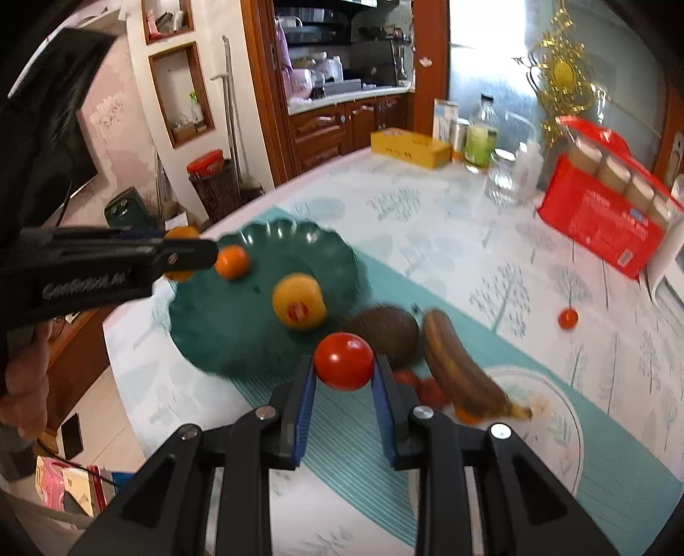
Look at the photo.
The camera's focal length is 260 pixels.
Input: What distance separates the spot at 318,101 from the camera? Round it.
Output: Approx. 45 in.
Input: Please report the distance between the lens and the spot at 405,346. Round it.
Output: Approx. 8 in.
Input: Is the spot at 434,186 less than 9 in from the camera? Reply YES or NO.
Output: NO.
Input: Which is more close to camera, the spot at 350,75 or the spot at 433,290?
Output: The spot at 433,290.
